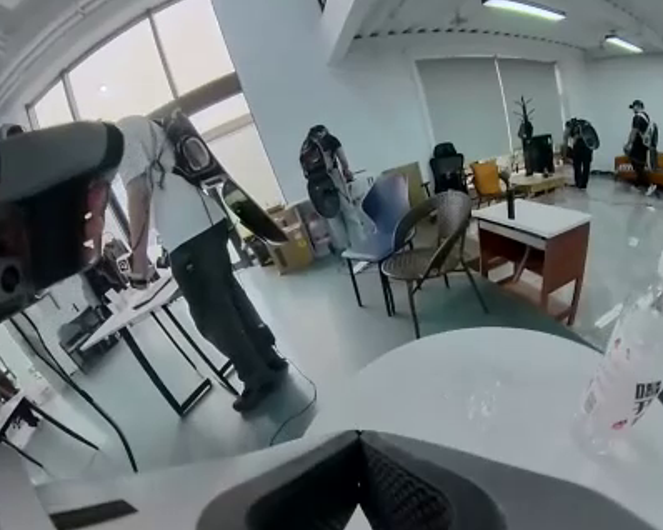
Of the point at 305,217 and the faint shimmer at 485,412, nearest the camera position is the faint shimmer at 485,412.
From the lens, the table at 418,389 is about 0.31 meters away.
In the real scene, the table at 418,389 and the point at 413,154 are separated by 4.13 meters, point to point.
The camera sees the point at 234,324 at a depth of 1.29 meters.
The range from the camera to the point at 279,95 is 3.32 meters.
Between the point at 348,99 and the point at 485,264, the one that lies farther from the camera is the point at 348,99.
Along the camera's viewing axis, the point at 413,154 is 3.77 meters out.
The point at 372,180 sits 3.59 meters from the camera.
